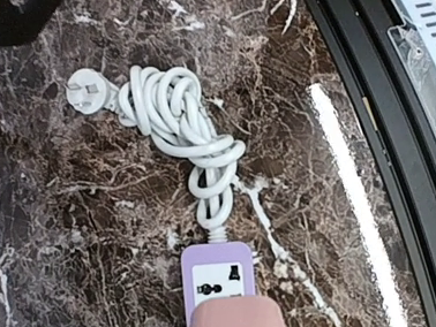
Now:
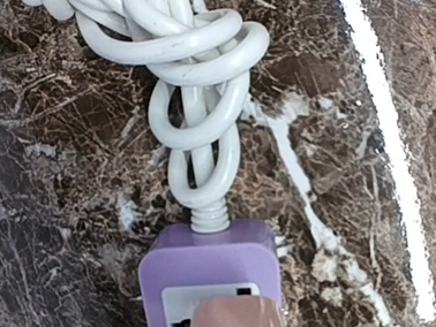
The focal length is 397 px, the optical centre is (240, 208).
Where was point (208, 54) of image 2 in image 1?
[217, 153]
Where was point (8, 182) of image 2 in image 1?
[102, 221]
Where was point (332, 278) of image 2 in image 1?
[285, 275]
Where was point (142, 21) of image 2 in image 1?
[189, 137]
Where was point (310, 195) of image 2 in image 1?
[270, 228]
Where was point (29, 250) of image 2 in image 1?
[110, 261]
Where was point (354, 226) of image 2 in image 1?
[295, 245]
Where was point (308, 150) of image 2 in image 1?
[268, 205]
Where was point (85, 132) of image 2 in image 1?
[152, 195]
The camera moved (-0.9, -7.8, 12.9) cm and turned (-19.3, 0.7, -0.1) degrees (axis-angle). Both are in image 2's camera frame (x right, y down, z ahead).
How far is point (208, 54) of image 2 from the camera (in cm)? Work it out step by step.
Same point in image 1: (217, 153)
Lens distortion: too large to triangulate
Estimated depth: about 11.2 cm
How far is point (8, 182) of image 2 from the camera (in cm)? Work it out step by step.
Same point in image 1: (102, 221)
Lens distortion: too large to triangulate
Estimated depth: about 15.8 cm
